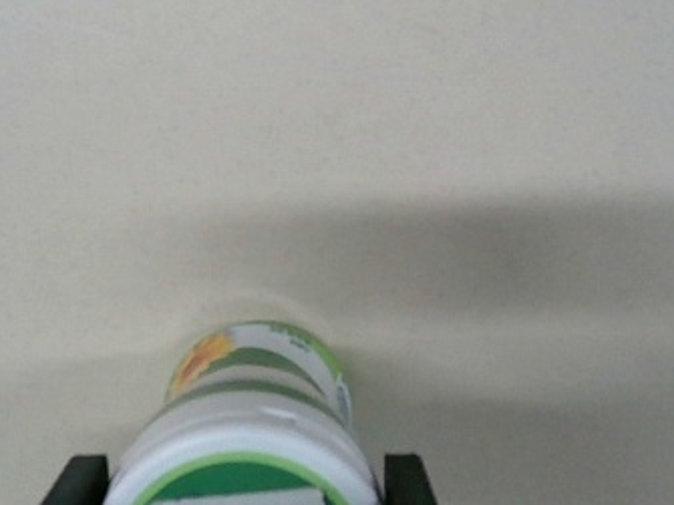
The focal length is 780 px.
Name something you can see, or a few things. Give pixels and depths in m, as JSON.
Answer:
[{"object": "cream-beige tray", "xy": [451, 33], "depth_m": 0.203}]

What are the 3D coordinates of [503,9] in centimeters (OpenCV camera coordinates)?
(4.3, -6.4, 20.2)

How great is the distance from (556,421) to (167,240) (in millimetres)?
120

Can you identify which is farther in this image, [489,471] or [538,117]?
[489,471]

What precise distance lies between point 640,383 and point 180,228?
0.444 feet

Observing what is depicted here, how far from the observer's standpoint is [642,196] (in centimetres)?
21.2

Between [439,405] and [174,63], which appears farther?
[439,405]

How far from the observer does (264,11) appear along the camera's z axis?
20.1 centimetres

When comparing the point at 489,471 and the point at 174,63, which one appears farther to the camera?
the point at 489,471

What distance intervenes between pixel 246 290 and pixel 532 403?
86 millimetres

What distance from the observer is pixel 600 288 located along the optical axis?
0.711 feet

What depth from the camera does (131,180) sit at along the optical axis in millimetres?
209

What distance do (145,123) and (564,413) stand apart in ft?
0.465

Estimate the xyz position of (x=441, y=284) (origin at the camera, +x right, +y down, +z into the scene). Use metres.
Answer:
(0.029, 0.009, 0.216)

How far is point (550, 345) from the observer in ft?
0.722

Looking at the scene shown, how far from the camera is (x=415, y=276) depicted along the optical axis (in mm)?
216

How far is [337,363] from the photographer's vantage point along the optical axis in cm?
21.6

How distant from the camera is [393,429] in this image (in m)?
0.225
